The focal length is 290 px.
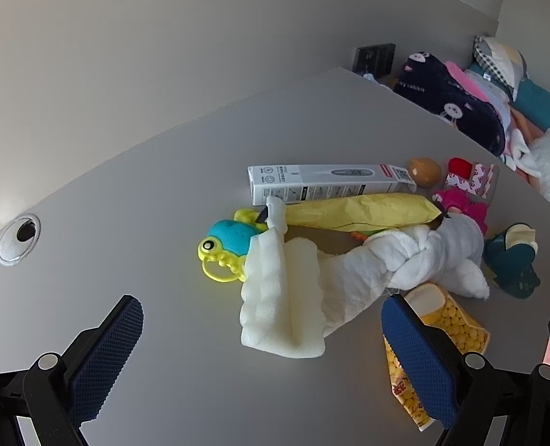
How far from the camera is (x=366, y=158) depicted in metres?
0.330

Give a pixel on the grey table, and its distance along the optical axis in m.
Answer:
(118, 186), 0.275 m

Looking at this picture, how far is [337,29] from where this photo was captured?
0.436 metres

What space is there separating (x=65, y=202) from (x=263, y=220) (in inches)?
8.48

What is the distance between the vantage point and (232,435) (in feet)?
0.496

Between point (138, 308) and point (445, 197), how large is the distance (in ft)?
0.894

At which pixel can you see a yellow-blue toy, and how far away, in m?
[224,244], 0.217 m

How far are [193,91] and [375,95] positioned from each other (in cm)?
29.8

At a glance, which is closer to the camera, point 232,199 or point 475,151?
point 232,199

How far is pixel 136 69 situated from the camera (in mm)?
259

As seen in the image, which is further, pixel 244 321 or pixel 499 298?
pixel 499 298

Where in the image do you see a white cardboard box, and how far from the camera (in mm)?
[329,182], 261 mm

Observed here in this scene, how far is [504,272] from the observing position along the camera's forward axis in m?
0.233

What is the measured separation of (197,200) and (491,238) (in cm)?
32.0

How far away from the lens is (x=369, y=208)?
0.216m

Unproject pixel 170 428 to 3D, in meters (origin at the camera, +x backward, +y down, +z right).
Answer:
(-0.149, 0.134, -0.067)

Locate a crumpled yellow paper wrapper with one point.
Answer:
(358,213)

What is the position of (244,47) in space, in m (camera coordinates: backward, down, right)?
(-0.341, -0.233, -0.039)

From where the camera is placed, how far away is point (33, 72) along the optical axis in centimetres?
17.6

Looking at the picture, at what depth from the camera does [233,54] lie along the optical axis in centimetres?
33.6

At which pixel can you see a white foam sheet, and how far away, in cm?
(281,301), 15.7 cm

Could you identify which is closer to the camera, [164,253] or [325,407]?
[325,407]
